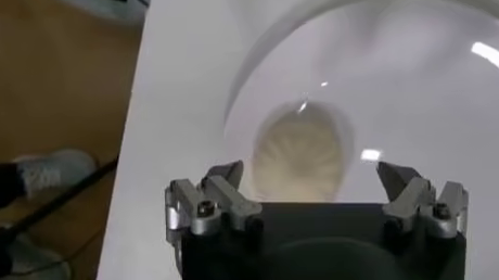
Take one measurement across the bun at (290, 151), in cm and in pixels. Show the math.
Real size: about 7.4 cm
Edges: (253, 151), (342, 151)
Apparent size = 342 - 253 = 89 px
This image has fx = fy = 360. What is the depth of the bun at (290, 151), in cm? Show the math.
Distance from the camera = focal length * real size / apparent size = 360 * 7.4 / 89 = 29.9 cm
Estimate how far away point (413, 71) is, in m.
0.310
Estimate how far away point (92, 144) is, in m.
1.142
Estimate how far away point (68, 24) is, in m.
1.121
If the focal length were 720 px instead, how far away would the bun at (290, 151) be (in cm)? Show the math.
Distance from the camera = focal length * real size / apparent size = 720 * 7.4 / 89 = 59.9 cm
